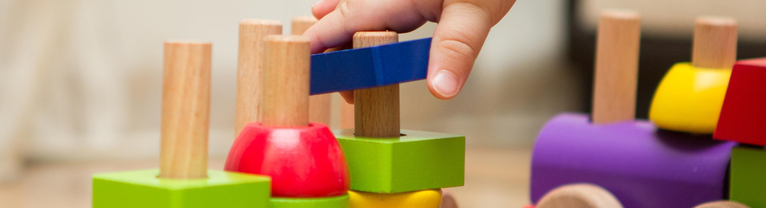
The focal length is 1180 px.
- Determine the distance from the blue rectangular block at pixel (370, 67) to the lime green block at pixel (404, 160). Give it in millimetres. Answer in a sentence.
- The segment joining the blue rectangular block at pixel (370, 67) and the lime green block at pixel (404, 160) has a length of 28mm.
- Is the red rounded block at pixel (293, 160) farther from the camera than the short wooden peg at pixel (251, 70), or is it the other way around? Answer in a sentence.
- In this photo, of the red rounded block at pixel (293, 160) and the short wooden peg at pixel (251, 70), the more distant one is the short wooden peg.
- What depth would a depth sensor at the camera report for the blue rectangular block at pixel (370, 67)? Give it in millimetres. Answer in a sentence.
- The camera is separated from the blue rectangular block at pixel (370, 67) by 327mm.
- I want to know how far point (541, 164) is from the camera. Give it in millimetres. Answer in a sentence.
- The estimated depth of point (541, 164) from the camera is 526mm.
